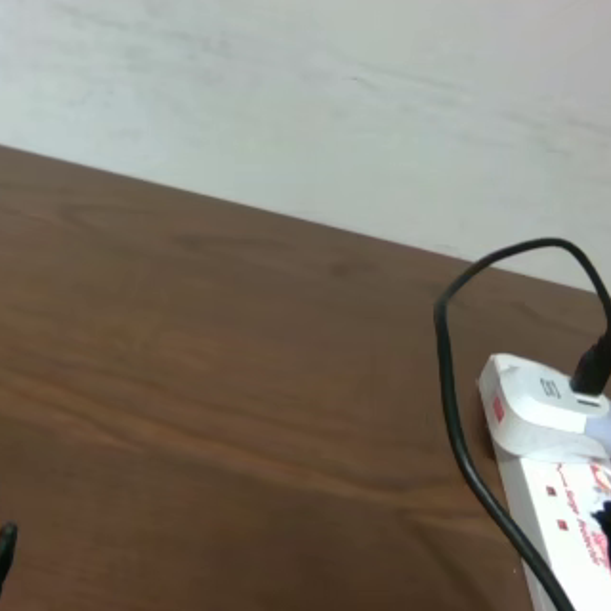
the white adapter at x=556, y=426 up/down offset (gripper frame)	Down by 11.9 cm.
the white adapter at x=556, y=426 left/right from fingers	Right by 13.9 cm.
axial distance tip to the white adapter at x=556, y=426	20.0 cm.
